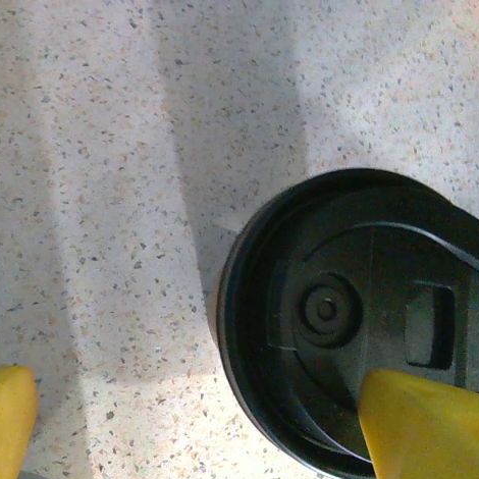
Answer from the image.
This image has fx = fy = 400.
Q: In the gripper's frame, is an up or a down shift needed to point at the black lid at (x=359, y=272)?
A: Up
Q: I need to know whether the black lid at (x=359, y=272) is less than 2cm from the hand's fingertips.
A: No
